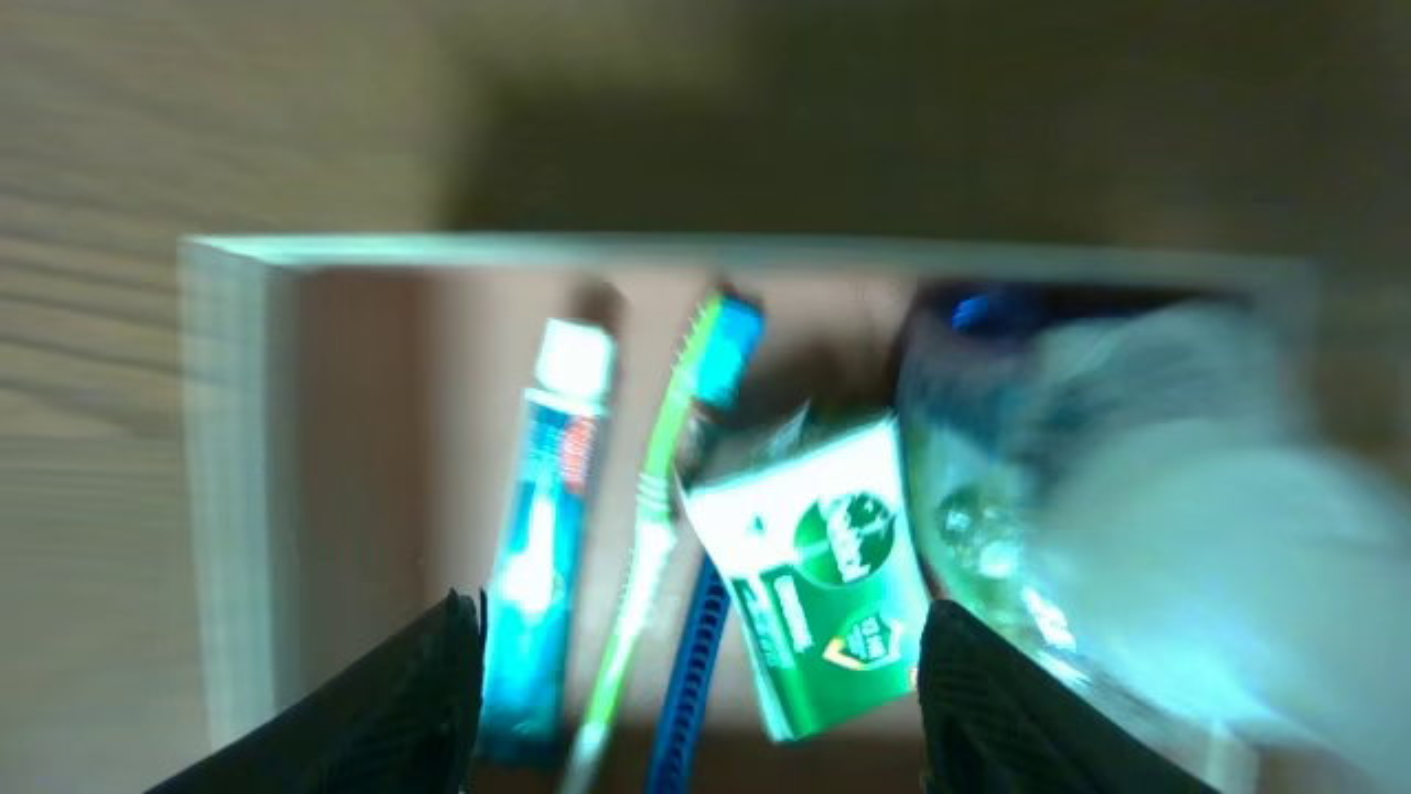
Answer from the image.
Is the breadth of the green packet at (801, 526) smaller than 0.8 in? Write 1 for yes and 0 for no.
0
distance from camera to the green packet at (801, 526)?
approx. 19.3 cm
